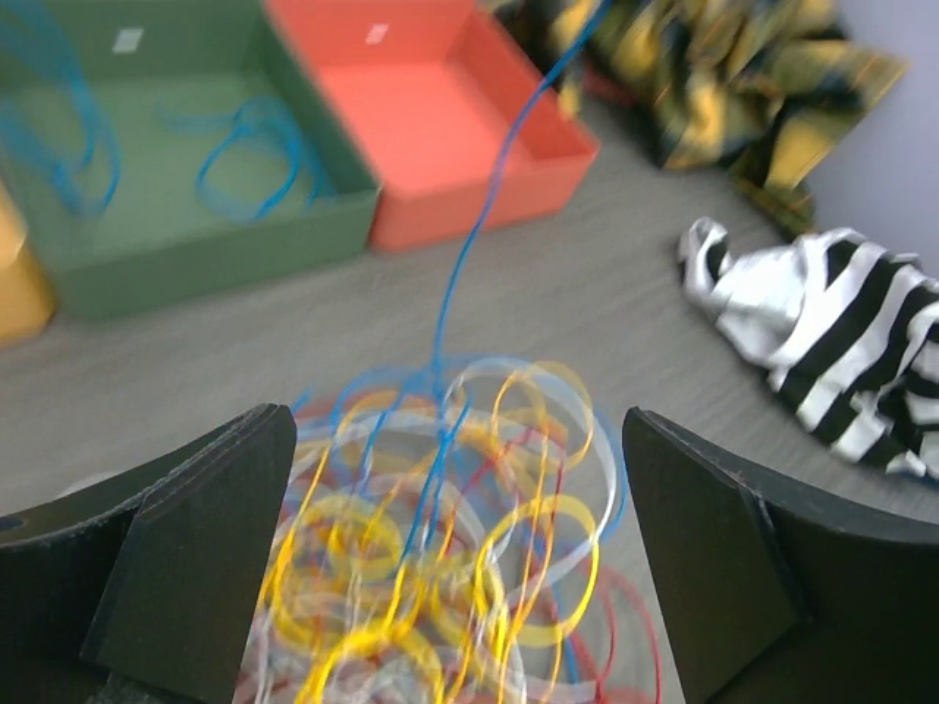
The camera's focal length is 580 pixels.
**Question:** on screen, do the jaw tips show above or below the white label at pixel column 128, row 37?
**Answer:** In the camera image, the jaw tips are below the white label at pixel column 128, row 37.

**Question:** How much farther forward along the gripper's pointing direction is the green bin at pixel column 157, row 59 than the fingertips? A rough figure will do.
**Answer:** Close to 33 cm.

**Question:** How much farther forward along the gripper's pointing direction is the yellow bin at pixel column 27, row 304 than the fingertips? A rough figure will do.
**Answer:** Close to 12 cm.

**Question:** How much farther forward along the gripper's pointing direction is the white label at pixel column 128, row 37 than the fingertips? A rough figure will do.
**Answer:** Close to 32 cm.

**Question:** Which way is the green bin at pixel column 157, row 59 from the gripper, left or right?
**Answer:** left

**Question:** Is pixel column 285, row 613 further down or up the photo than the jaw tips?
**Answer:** In the photo, pixel column 285, row 613 appears further down.

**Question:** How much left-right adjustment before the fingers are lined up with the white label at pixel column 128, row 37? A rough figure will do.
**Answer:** Roughly 22 cm left for the white label at pixel column 128, row 37.

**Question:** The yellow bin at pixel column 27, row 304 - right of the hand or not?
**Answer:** no

